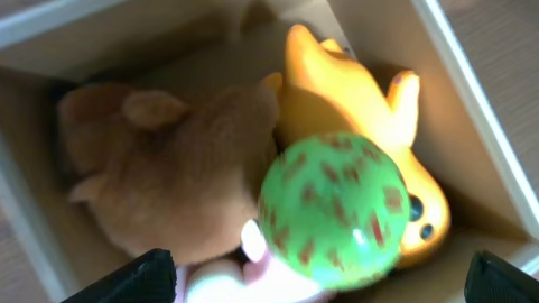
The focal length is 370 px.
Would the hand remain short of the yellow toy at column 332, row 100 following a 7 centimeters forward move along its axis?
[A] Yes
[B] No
A

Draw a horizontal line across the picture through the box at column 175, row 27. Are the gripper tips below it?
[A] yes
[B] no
A

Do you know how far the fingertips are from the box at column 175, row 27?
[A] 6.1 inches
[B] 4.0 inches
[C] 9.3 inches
A

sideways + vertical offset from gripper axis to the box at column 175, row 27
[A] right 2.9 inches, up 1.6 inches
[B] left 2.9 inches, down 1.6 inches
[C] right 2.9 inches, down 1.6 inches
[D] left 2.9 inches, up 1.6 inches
D

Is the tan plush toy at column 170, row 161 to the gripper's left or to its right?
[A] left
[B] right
A

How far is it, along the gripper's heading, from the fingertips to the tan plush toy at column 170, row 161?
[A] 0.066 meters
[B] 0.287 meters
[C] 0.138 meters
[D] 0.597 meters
A

